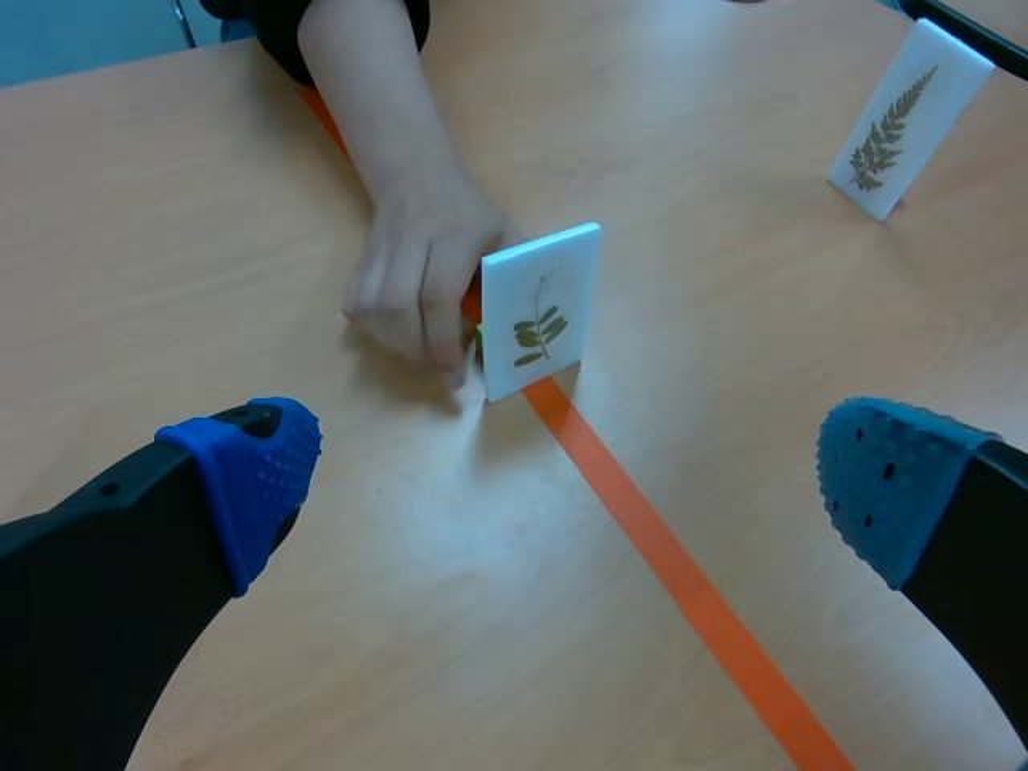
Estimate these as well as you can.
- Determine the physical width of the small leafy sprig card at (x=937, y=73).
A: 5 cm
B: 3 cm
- A
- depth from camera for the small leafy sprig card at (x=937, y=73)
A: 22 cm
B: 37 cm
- B
